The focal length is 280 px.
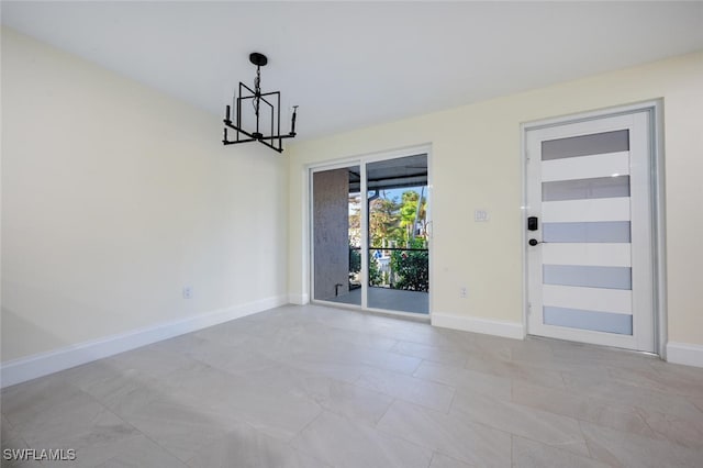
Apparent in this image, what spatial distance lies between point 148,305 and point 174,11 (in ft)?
8.13

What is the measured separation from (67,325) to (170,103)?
223 cm

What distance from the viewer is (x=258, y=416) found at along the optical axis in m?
1.64

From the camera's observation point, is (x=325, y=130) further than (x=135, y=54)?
Yes

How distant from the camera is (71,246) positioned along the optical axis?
89.0 inches

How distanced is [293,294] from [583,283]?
3.58 m

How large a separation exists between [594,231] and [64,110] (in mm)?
4705

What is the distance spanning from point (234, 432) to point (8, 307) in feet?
6.26

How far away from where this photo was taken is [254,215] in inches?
152

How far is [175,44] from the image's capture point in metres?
2.13

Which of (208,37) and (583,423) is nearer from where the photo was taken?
(583,423)

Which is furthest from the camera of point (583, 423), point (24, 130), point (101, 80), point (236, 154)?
point (236, 154)

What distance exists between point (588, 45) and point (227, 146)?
362 cm

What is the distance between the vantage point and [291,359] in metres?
2.38

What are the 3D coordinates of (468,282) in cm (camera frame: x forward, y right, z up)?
(311, 129, -54)

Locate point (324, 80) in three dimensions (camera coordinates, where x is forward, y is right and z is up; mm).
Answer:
(2623, -251, 1431)

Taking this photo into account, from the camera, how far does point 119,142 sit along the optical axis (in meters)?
2.54

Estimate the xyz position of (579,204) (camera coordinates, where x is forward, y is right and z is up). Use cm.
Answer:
(273, 221, 28)

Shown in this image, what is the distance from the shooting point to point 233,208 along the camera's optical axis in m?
3.58

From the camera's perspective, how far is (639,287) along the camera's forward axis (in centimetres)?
250

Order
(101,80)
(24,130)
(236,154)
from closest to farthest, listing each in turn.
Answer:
(24,130) < (101,80) < (236,154)

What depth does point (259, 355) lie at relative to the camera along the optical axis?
2.47 meters

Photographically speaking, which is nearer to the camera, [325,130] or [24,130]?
[24,130]
